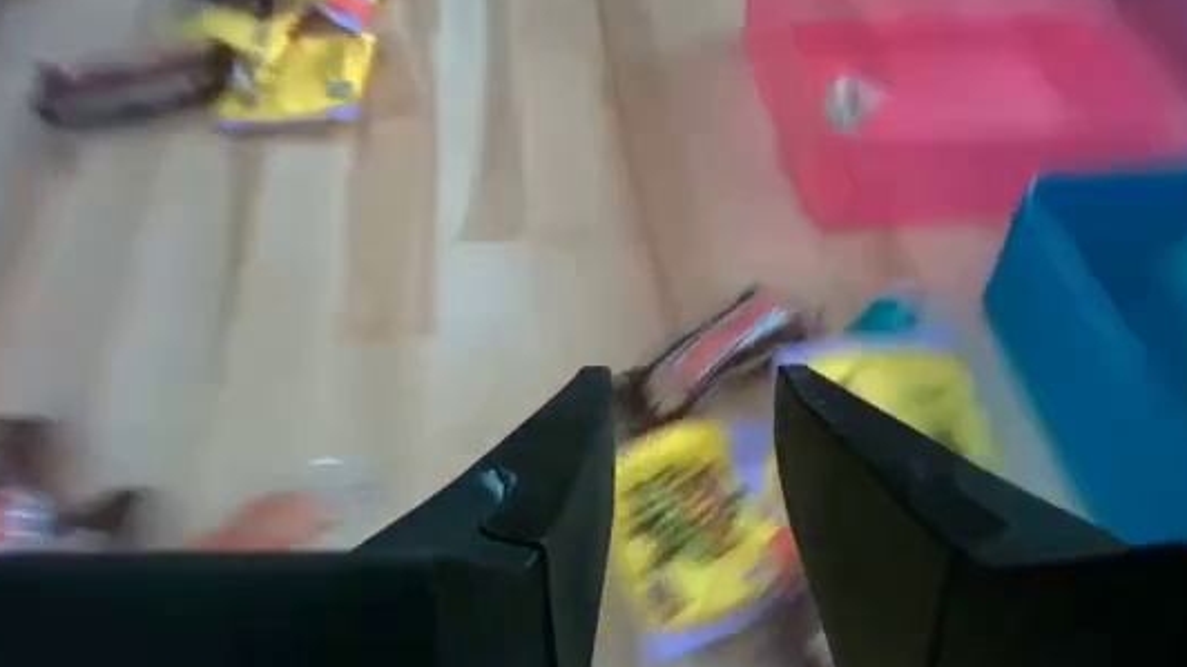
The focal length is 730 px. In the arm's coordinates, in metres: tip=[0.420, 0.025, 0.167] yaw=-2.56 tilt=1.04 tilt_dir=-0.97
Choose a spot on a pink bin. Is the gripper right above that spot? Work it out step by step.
Pink bin: pixel (1005, 85)
Where the gripper would land: (696, 658)
Gap right in the image ≈ 0.196 m
Gap up in the image ≈ 0.305 m
Image right, in the arm's axes = (cos(yaw), sin(yaw)) = (cos(-2.56), sin(-2.56)) = (-0.836, -0.549)
Image up, in the arm's axes = (-sin(yaw), cos(yaw)) = (0.549, -0.836)
Move = gap right · image right + gap up · image up = 0.196 · (-0.836, -0.549) + 0.305 · (0.549, -0.836) = (0.004, -0.363) m
Target = tip + move = (0.420, 0.025) + (0.004, -0.363) = (0.424, -0.338) m
Distance to move = √(0.004² + (-0.363)²) = 0.363 m
Lined up (within 0.02 m)? 0.363 ≥ 0.02, so no
